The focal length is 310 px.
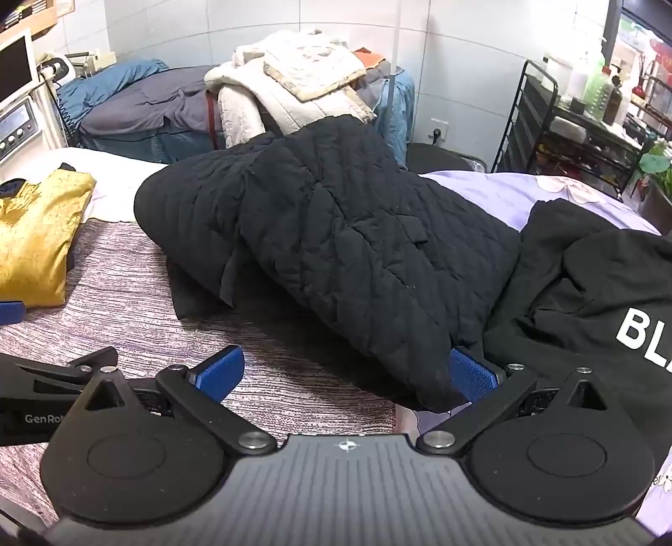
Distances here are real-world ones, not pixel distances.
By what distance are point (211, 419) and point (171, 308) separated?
36.0cm

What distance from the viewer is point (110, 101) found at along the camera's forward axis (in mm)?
1093

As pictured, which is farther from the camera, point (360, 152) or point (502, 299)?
point (502, 299)

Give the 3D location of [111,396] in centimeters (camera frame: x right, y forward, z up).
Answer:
(-6.6, 6.5, -3.5)

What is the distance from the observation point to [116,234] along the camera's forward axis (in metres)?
0.42

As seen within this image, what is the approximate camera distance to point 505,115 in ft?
3.58

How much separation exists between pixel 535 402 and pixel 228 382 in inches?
4.08

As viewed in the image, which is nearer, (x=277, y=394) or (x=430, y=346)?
(x=430, y=346)

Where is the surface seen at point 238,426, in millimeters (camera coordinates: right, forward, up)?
(-24, 61, -34)

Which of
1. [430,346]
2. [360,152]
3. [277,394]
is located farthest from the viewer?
[277,394]

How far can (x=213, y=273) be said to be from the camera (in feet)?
0.90

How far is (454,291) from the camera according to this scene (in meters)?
0.26

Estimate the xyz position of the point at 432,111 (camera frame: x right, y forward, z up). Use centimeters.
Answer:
(37.5, 122.0, 71.2)

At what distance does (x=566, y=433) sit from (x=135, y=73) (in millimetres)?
2186

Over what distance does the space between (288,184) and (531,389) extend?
0.607 feet

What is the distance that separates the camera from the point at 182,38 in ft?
4.23

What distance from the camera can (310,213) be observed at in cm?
20.4

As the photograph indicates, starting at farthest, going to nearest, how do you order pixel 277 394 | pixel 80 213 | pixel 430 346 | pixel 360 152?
pixel 80 213 → pixel 277 394 → pixel 360 152 → pixel 430 346

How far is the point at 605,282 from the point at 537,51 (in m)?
1.13

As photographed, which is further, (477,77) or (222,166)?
(477,77)

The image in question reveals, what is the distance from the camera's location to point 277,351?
1.103 feet

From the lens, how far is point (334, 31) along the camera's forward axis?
3.593 ft

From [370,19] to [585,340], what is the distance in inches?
54.06
